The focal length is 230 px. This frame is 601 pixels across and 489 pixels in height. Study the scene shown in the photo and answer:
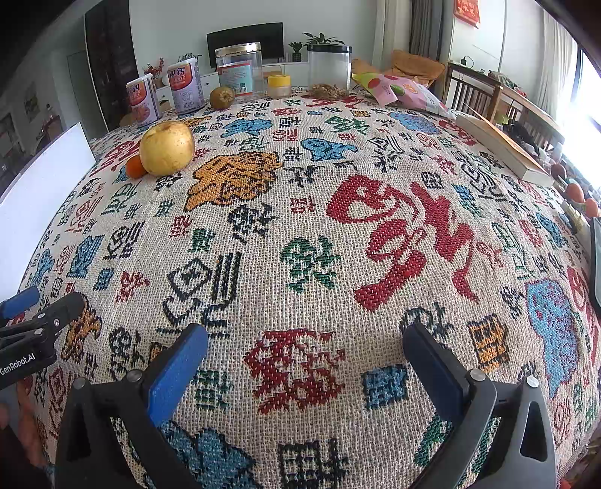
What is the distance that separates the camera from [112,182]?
0.714 ft

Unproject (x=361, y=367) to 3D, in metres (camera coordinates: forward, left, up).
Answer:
(0.099, -0.028, -0.052)

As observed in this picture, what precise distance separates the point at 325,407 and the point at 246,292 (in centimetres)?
7.3

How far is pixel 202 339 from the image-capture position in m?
0.099

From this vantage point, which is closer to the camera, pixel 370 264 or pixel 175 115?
pixel 370 264

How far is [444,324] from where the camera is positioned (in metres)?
0.110

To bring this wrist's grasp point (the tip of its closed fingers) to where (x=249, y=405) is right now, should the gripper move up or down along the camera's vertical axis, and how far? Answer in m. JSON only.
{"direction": "down", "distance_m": 0.031}

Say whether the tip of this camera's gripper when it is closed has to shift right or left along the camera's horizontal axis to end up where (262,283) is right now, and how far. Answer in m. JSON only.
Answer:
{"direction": "left", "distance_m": 0.024}

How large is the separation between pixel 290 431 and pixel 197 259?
0.374ft

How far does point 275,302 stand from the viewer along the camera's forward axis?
0.121 meters

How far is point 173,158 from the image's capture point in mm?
187

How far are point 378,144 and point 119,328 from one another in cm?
29.8

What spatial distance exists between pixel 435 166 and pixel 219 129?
0.929 ft

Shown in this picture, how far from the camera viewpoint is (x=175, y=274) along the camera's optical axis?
0.433 ft

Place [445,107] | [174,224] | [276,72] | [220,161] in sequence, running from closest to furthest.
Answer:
[174,224], [220,161], [445,107], [276,72]

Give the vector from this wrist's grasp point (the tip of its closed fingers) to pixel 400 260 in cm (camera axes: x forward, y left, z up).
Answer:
(0.8, -6.0, 3.6)

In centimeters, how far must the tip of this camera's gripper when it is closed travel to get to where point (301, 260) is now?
3.7

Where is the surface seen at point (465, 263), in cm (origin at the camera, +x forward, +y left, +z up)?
(13.5, -11.5, -0.3)

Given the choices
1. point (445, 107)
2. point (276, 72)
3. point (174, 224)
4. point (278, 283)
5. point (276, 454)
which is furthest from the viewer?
point (276, 72)

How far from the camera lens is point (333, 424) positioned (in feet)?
0.274

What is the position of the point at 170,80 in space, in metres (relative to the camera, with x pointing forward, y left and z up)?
(0.294, 0.261, 0.349)

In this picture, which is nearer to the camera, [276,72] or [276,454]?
[276,454]

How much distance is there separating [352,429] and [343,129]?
0.307 metres

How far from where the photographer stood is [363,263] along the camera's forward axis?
0.448 ft

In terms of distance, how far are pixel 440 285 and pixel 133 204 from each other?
274 mm

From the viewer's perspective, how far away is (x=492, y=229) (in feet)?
0.511

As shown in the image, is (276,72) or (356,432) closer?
(356,432)
